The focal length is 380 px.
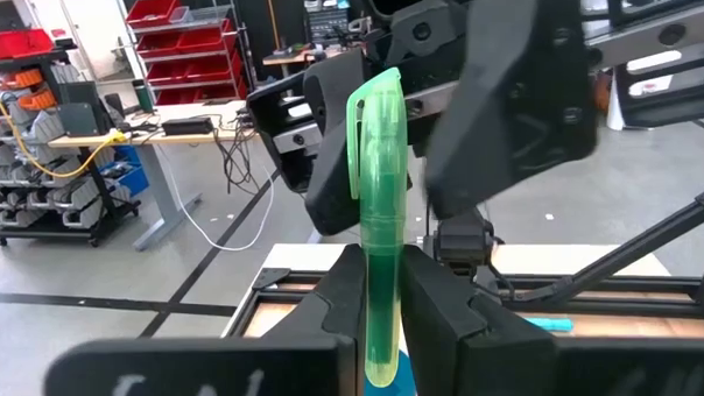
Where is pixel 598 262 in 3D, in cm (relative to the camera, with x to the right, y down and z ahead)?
(36.8, 9.7, 55.9)

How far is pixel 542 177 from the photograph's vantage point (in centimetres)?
286.4

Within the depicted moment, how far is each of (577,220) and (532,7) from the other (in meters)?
2.609

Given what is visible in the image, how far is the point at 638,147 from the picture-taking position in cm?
315.3

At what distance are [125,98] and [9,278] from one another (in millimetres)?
1424

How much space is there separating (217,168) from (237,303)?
2031 millimetres

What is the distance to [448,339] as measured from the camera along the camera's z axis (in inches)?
2.61

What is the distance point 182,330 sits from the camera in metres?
1.872

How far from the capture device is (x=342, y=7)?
175.69 inches

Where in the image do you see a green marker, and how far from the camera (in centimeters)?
(378, 197), 9.4 centimeters

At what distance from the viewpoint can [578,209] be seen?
2.447 meters

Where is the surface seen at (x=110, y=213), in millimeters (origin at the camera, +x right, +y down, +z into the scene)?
(-1836, 120, 2831)

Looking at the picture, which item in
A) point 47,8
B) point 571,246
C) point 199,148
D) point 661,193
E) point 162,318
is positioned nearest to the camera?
point 571,246

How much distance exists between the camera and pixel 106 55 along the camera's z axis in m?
4.973

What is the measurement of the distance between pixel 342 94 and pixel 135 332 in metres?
2.189

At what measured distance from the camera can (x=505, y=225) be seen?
237.9cm

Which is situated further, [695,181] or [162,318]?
[695,181]
